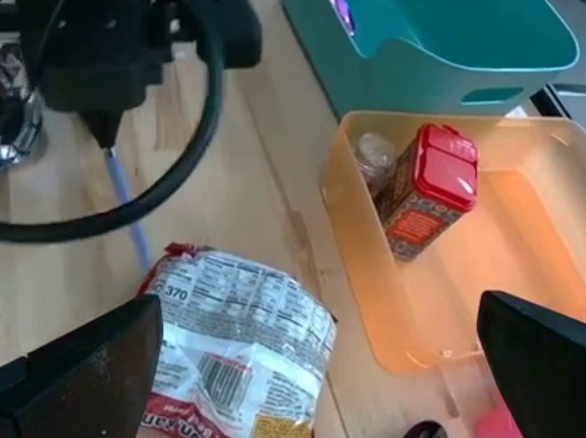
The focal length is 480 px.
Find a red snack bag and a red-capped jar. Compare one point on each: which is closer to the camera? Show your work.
Red snack bag: at (249, 329), depth ≈ 26.5 cm
Red-capped jar: at (427, 197), depth ≈ 31.3 cm
Compare the depths: 26.5 < 31.3
Answer: red snack bag
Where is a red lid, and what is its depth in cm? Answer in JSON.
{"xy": [446, 153], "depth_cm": 32.9}
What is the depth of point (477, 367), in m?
0.351
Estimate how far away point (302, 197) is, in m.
0.380
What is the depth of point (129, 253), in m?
0.313
